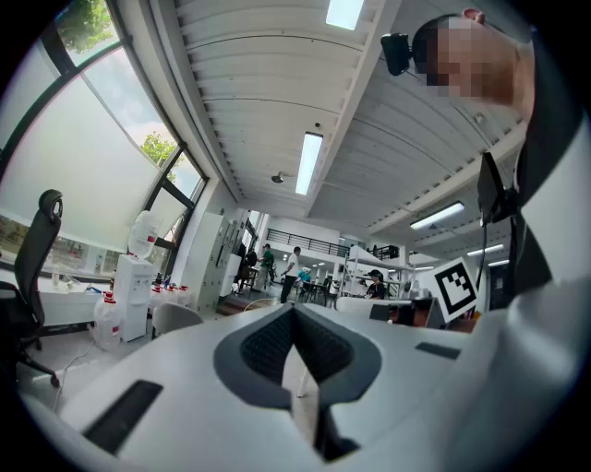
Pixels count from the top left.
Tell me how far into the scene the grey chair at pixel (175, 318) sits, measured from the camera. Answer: Approximately 619 millimeters.
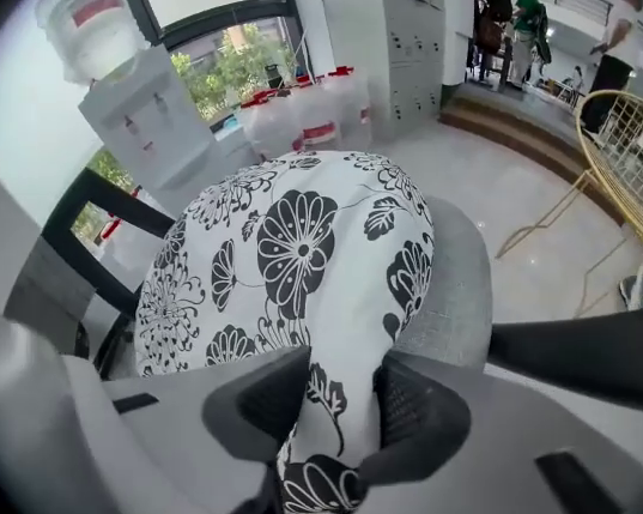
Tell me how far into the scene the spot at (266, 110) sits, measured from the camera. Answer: Approximately 702 millimeters.
